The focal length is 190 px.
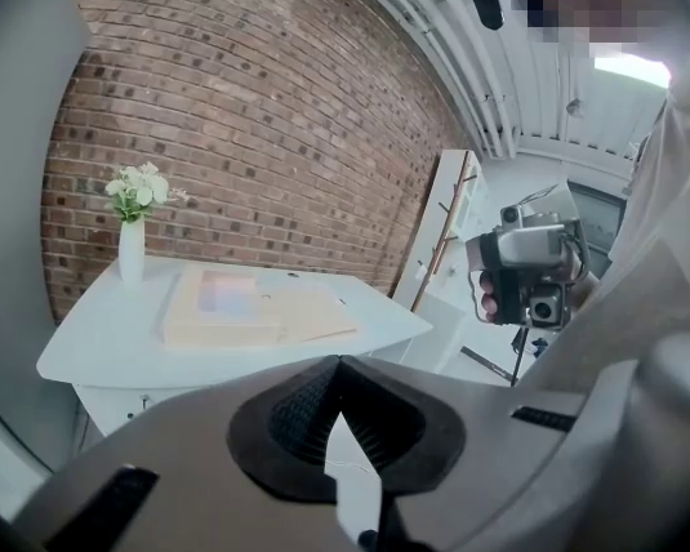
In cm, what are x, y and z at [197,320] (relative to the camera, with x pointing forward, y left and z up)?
(33.4, 29.4, -9.5)

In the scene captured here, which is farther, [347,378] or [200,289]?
[200,289]

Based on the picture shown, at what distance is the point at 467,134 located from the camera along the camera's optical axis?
1.70m

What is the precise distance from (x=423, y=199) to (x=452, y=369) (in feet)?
5.86

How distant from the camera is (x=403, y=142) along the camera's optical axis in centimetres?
115.0

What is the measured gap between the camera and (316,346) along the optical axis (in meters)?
0.49

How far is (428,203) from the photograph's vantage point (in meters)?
1.49

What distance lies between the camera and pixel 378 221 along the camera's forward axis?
1305 mm

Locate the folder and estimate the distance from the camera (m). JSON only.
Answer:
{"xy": [306, 314], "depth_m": 0.616}

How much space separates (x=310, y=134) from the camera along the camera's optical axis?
0.77m

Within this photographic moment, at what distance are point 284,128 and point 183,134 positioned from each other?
1.361 ft

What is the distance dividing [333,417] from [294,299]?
0.61m

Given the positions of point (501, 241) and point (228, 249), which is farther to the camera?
point (228, 249)

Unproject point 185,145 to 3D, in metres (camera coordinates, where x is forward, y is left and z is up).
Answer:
(0.494, 0.588, 0.470)

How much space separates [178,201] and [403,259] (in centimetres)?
161.8

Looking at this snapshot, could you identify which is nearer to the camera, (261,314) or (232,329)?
(232,329)

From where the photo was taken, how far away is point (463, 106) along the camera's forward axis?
1.42 m

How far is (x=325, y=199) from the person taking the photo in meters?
0.98
